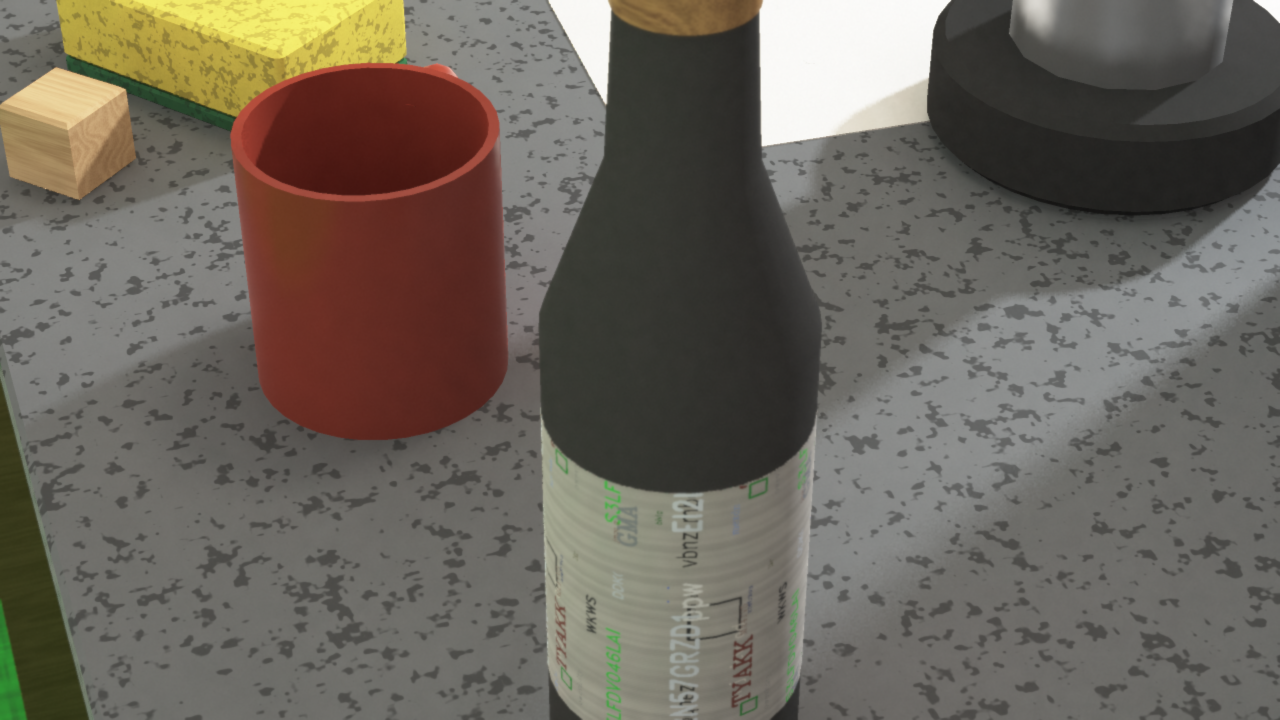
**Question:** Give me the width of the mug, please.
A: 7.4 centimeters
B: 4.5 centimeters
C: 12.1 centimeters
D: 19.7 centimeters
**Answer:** A

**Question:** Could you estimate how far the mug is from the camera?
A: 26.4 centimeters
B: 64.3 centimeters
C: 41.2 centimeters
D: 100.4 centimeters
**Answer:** B

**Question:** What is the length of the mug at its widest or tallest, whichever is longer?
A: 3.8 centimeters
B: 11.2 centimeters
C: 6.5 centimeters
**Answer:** B

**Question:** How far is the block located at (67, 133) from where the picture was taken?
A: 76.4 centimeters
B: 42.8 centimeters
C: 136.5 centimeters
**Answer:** A

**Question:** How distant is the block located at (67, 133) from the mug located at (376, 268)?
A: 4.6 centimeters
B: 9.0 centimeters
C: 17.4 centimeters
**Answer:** C

